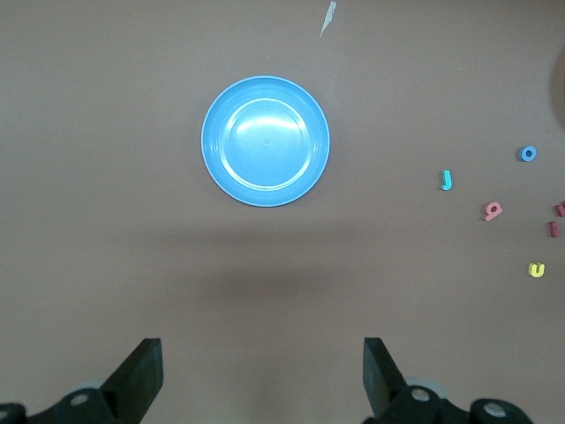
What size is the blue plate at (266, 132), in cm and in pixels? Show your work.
Physical span ≈ 19.8 cm
Edges: (265, 76), (265, 206)
Apparent span = 206 - 76 = 130 px
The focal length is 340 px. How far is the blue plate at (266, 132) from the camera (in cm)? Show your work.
Distance from the camera = focal length · physical span / apparent span = 340 · 19.8 / 130 = 51.8 cm
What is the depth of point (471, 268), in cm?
60.6
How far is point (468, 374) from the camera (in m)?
0.64
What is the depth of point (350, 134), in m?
0.56
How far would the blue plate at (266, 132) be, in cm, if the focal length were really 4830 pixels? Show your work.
Distance from the camera = focal length · physical span / apparent span = 4830 · 19.8 / 130 = 735.6 cm
